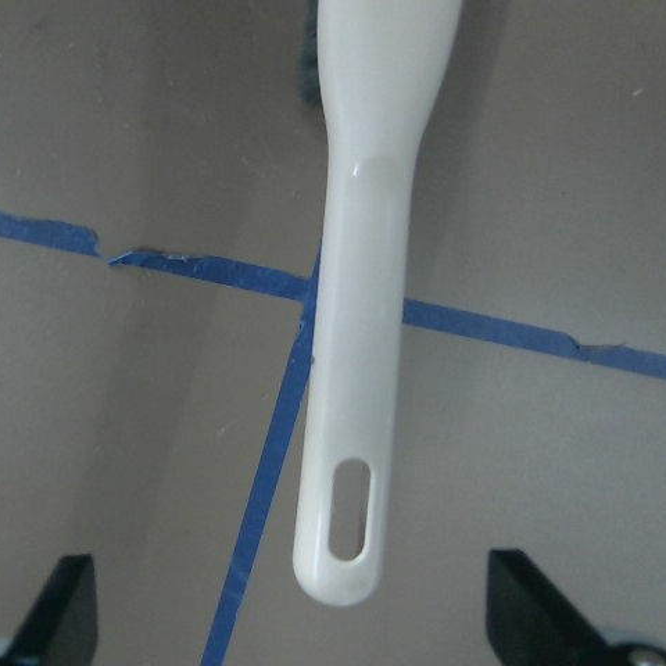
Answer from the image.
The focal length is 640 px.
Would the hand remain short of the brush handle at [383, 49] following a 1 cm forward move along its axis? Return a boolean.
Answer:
True
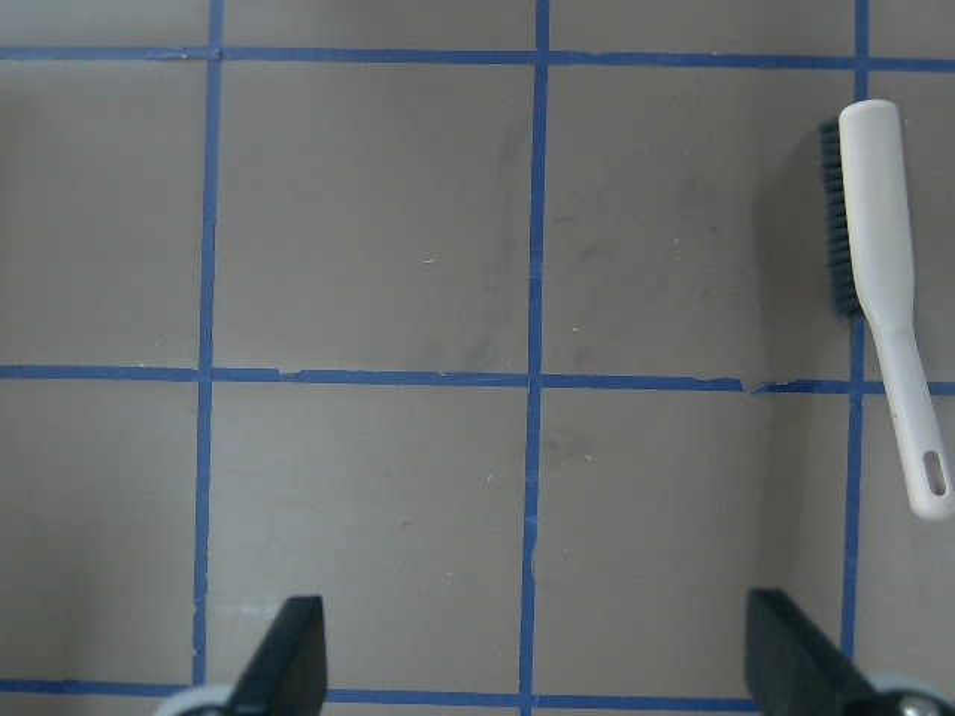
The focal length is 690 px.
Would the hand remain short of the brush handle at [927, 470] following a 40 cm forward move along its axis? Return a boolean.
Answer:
False
